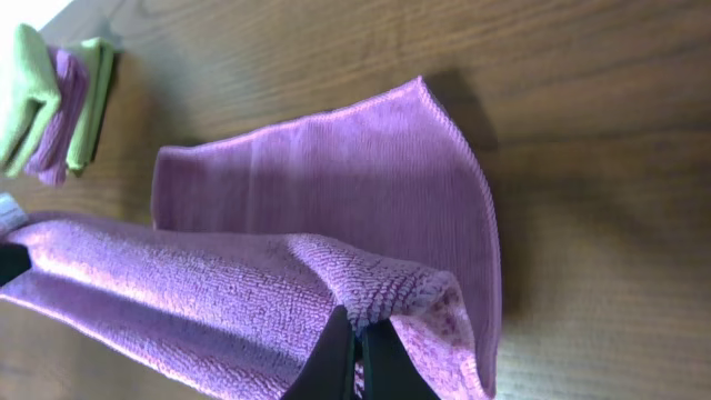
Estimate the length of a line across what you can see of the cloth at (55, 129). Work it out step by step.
Physical size ≈ 15.1 cm
Endpoints: (44, 182), (71, 54)
Size in the image = sqrt((71 - 44)^2 + (182 - 54)^2) = 131 px
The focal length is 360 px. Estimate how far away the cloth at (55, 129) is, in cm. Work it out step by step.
Depth = focal length * physical size / size in the image = 360 * 15.1 / 131 = 41.5 cm
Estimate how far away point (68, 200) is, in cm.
45.1
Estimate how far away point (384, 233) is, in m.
0.200
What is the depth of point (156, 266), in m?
0.177
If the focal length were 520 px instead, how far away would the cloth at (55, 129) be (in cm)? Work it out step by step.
Depth = focal length * physical size / size in the image = 520 * 15.1 / 131 = 59.9 cm
